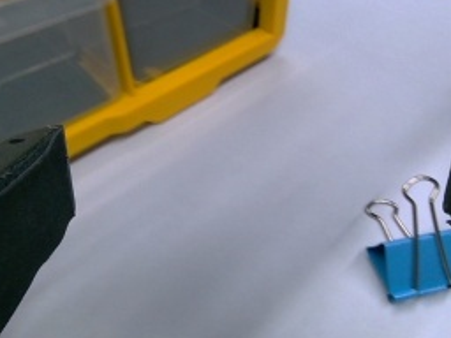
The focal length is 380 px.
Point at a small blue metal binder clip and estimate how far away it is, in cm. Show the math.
Position in the image: (420, 263)
Edge pixels: (372, 262), (442, 230)
Span in the image = sqrt((442 - 372)^2 + (262 - 230)^2) = 77 px
Physical span: about 3.6 cm
Distance = focal length * physical span / span in the image = 380 * 3.6 / 77 = 17.8 cm
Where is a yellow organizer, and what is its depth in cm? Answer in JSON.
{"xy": [83, 29], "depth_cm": 19.8}
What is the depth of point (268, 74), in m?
0.300
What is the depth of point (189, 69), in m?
0.261
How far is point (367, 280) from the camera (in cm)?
18.4
